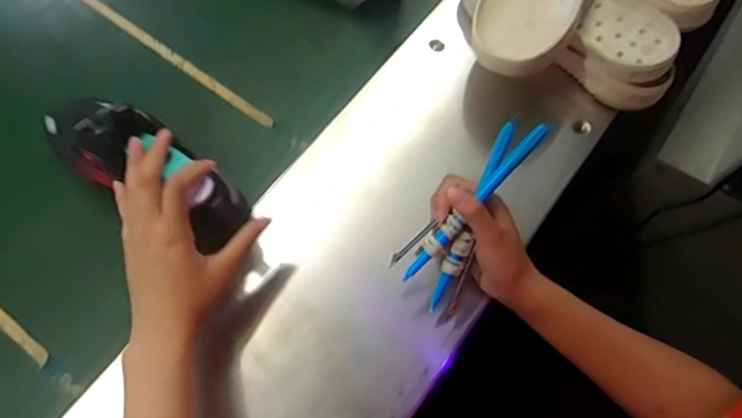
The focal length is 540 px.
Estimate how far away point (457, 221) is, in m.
0.43
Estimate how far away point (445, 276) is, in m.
0.44
